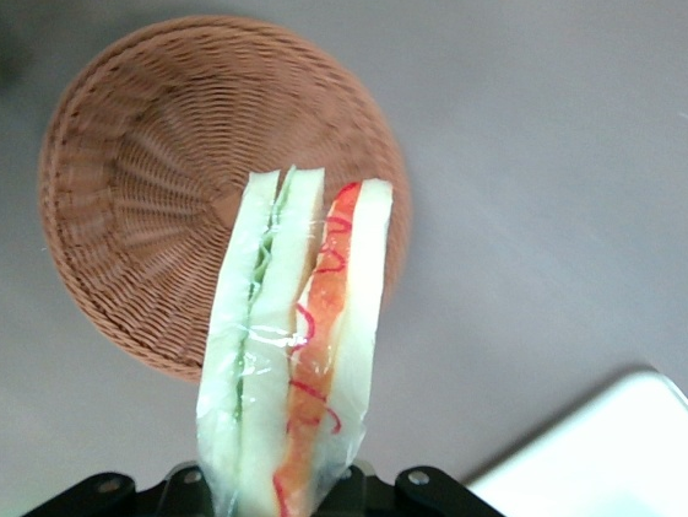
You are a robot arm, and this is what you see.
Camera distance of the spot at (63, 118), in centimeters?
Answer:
approx. 35.3 cm
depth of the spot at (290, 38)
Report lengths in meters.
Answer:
approx. 0.332 m
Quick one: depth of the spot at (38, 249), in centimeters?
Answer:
approx. 44.4 cm
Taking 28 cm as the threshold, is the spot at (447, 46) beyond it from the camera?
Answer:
yes
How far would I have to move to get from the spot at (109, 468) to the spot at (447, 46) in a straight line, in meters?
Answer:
approx. 0.530 m
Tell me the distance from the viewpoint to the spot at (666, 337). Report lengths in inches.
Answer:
approx. 17.1 in
